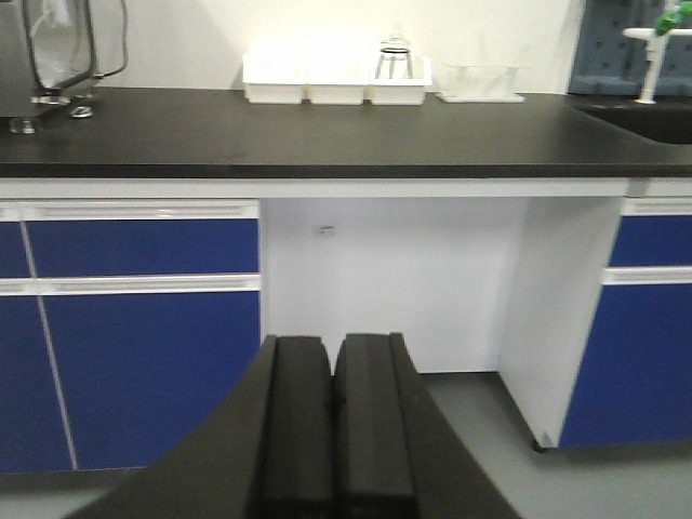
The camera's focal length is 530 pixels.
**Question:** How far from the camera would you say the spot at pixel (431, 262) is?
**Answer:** 140.8 cm

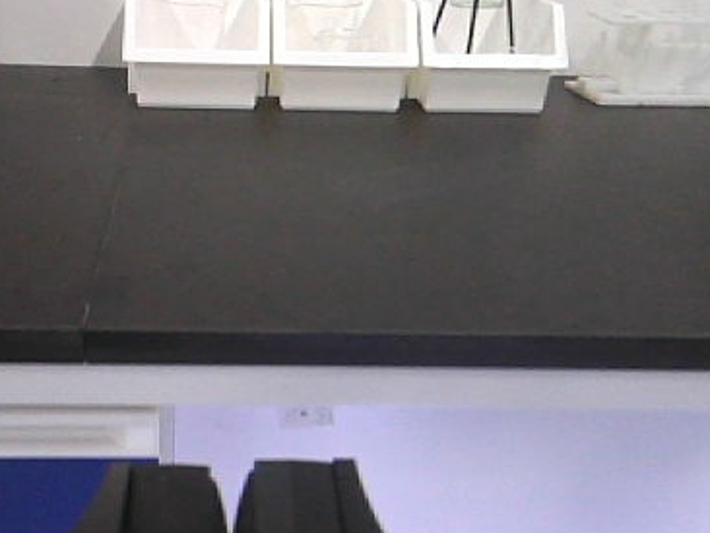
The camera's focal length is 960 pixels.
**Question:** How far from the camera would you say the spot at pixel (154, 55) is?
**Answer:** 97.9 cm

